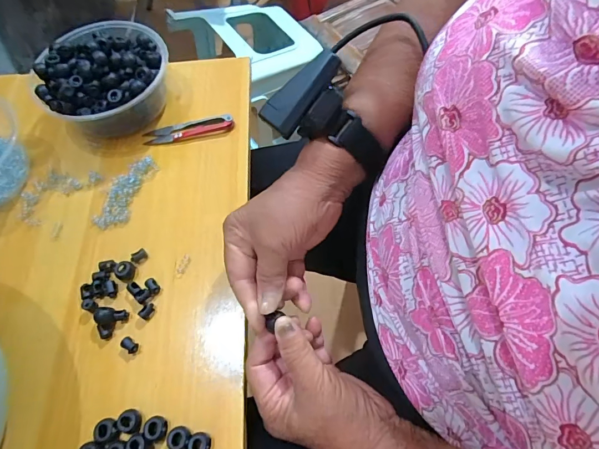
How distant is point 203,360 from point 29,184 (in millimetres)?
273

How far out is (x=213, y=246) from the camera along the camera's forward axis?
36.8cm

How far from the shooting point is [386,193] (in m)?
0.276

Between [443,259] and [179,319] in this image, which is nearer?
[443,259]

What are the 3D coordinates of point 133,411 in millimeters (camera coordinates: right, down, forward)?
(-131, 147, 301)

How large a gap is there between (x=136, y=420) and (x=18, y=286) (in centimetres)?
17.7

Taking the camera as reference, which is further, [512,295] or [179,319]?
[179,319]

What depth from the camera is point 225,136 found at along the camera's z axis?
0.426 meters

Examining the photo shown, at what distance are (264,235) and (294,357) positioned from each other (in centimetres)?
9.3

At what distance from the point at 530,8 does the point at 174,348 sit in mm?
330

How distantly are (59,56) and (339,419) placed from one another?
1.452 ft

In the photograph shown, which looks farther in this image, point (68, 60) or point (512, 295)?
point (68, 60)

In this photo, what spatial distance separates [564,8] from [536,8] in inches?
0.64

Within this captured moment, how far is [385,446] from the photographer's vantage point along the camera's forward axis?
9.97 inches

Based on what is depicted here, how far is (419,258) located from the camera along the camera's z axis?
0.772ft

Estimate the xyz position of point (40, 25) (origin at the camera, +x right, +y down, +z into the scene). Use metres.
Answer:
(-0.711, -0.547, 1.049)

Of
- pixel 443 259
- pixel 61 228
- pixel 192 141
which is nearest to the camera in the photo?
pixel 443 259

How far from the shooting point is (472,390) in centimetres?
21.3

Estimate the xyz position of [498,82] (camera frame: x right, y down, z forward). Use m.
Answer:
(0.086, -0.061, 0.165)

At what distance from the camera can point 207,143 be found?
425 millimetres

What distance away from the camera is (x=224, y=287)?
1.148 feet

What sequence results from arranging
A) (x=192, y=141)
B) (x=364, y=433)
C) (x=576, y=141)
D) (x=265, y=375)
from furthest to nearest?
(x=192, y=141) > (x=265, y=375) > (x=364, y=433) > (x=576, y=141)

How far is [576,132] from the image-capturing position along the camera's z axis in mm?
145
